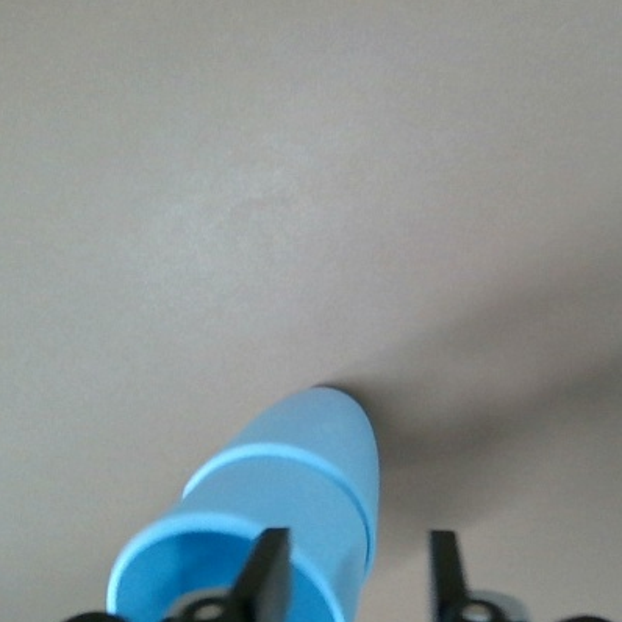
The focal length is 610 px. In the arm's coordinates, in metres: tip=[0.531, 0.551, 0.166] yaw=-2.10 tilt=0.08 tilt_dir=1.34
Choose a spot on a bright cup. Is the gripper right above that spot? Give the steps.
Bright cup: pixel (299, 469)
Where the gripper would land: (402, 412)
Error right in the image ≈ -0.028 m
Error up in the image ≈ 0.009 m (measured in the arm's xy plane; from this camera angle, the point appears below the landing spot)
Image right, in the arm's axes = (cos(yaw), sin(yaw)) = (cos(-2.10), sin(-2.10)) = (-0.505, -0.863)
Image up, in the arm's axes = (-sin(yaw), cos(yaw)) = (0.863, -0.505)
Move = error right × image right + error up × image up = -0.028 × (-0.505, -0.863) + 0.009 × (0.863, -0.505) = (0.022, 0.020) m
New position = tip + move = (0.531, 0.551) + (0.022, 0.020) = (0.553, 0.571) m
Distance to move = √(0.022² + 0.020²) = 0.030 m
Lined up (within 0.02 m)? 0.030 ≥ 0.02, so no
